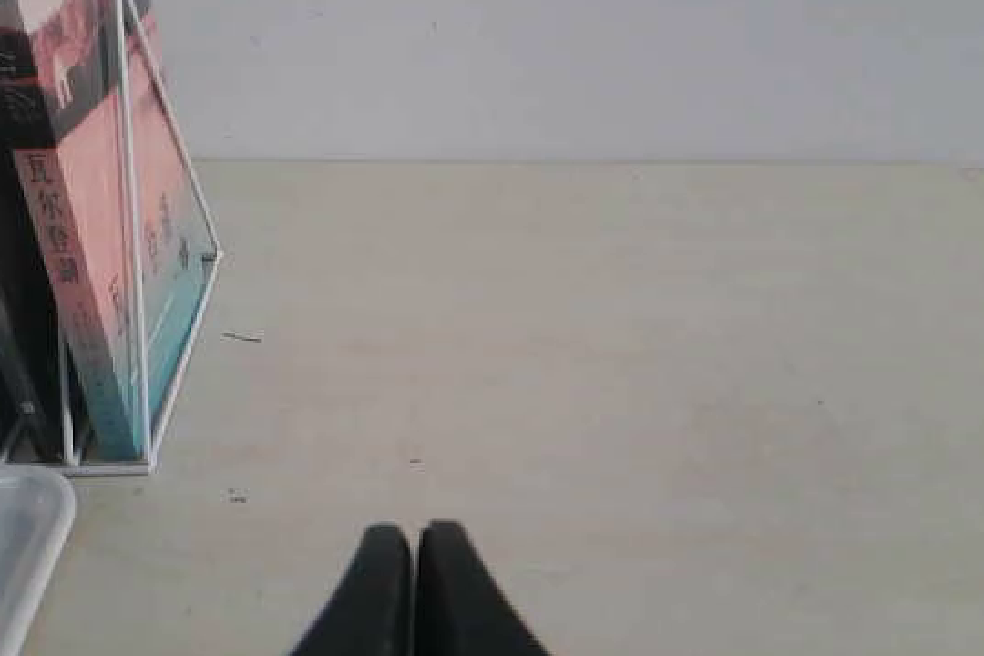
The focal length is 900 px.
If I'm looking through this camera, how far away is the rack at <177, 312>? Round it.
47 centimeters
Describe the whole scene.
A pale, light-coloured surface fills most of the view, with a plain whitish wall behind it. On the left, a pink and teal book with Chinese characters on its spine stands in a white wire rack, next to something dark. The corner of a translucent whitish container shows at the lower left, and two dark gripper fingers point in from the bottom.
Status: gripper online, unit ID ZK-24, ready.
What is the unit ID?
The unit ID is ZK-24.
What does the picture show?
A mostly empty pale tabletop with books in a white wire rack on the left and dark gripper fingers at the bottom.
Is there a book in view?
Yes, there is a book on the left.
